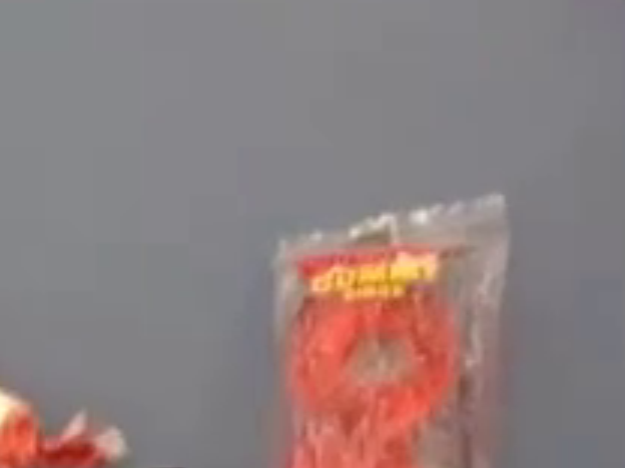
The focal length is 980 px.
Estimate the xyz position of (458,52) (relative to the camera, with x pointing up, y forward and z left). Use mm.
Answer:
(34, 189, -28)

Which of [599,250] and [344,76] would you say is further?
[344,76]

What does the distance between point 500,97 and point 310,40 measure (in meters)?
0.038

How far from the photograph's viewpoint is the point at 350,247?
159 mm

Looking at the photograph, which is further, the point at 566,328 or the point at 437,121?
the point at 437,121

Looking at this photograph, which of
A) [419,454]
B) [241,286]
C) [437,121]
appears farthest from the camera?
[437,121]

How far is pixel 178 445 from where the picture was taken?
0.141m

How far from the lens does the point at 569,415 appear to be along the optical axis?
14.0 cm

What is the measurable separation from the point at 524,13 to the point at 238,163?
0.065 m

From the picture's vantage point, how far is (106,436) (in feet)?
0.466

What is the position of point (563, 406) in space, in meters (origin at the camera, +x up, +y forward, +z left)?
(-0.025, 0.141, -0.037)

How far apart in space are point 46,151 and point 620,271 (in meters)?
0.102

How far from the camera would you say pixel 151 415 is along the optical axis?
144mm

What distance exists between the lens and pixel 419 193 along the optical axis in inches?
6.60

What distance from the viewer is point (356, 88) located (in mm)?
184

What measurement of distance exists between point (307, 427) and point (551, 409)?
0.118 feet

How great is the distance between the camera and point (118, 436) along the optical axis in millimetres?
142

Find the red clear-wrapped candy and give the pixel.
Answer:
(383, 460)
